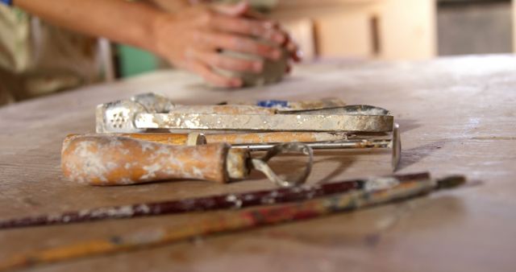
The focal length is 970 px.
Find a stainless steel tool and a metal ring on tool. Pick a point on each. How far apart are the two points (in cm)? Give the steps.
Stainless steel tool: at (234, 117), depth ≈ 62.2 cm
Metal ring on tool: at (285, 150), depth ≈ 53.6 cm
Difference across the image ≈ 3.6 cm
Depth difference = 62.2 - 53.6 = 8.6 cm
Total distance = sqrt(difference across the image^2 + depth difference^2) = sqrt(3.6^2 + 8.6^2) = 9.3 cm
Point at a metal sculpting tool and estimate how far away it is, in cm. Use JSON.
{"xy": [278, 138], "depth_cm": 59.5}
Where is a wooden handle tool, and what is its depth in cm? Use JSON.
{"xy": [234, 137], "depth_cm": 60.1}
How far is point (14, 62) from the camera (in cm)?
120.1
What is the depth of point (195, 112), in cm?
64.7
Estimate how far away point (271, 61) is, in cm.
100.9
